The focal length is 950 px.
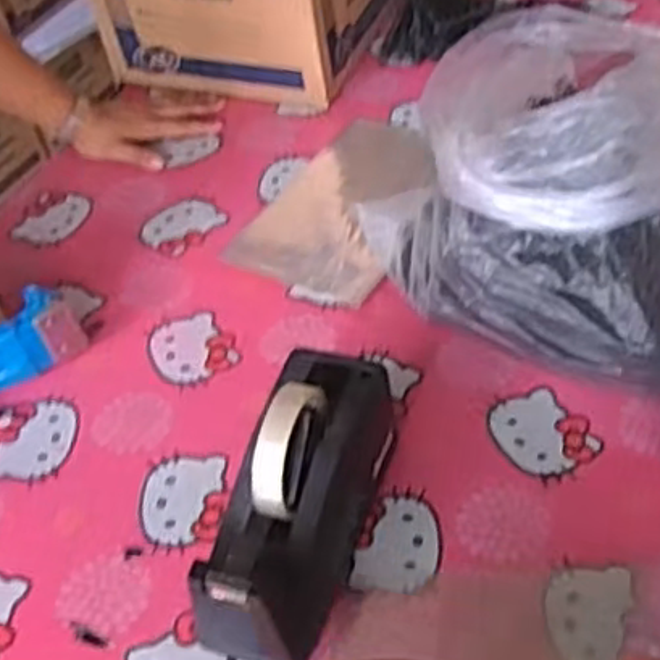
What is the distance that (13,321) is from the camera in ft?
2.780

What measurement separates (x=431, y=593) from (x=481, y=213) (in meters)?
0.285

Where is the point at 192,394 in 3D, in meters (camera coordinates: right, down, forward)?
(-0.114, 0.054, 0.839)

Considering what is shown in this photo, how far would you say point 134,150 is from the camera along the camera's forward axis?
108.1 centimetres

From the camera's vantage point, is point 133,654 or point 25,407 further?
point 25,407

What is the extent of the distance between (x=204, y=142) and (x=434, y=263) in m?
0.404

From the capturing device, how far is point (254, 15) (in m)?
1.061

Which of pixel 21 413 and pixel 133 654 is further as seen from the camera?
pixel 21 413

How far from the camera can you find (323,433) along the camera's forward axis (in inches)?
26.24

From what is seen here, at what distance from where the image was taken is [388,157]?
1.314m

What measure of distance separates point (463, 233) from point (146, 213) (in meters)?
0.409

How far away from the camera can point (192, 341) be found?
0.882 metres

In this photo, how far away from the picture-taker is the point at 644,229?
699mm

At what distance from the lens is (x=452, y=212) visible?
0.787 m

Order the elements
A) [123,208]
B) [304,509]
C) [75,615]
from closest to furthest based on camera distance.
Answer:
1. [304,509]
2. [75,615]
3. [123,208]

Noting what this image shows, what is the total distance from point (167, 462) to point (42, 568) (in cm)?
11.8

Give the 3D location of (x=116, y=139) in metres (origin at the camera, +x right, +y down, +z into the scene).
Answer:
(-0.234, -0.214, 1.086)

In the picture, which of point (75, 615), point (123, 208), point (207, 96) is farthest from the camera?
point (207, 96)

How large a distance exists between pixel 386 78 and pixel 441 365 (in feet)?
1.556

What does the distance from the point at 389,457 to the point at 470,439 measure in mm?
66

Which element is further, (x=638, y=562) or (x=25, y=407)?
(x=25, y=407)

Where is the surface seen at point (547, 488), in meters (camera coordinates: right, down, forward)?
(0.166, 0.119, 0.714)

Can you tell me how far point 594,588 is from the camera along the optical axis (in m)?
0.654
